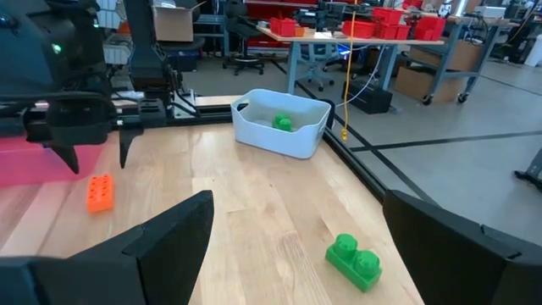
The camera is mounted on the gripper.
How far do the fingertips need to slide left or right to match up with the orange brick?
The side-to-side move that centers the gripper on the orange brick is 267 millimetres to the left.
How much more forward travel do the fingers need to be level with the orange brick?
Only counting the approach direction, the orange brick is forward of the fingertip plane by 260 millimetres.
